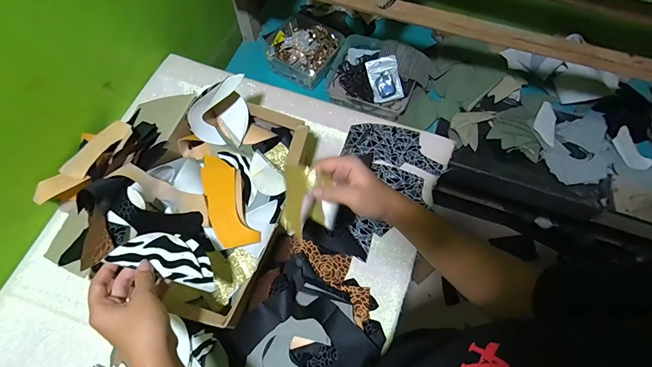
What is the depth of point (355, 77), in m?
0.77
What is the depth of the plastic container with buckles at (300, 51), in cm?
85.8
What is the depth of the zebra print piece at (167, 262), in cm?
40.5
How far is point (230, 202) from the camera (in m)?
0.49
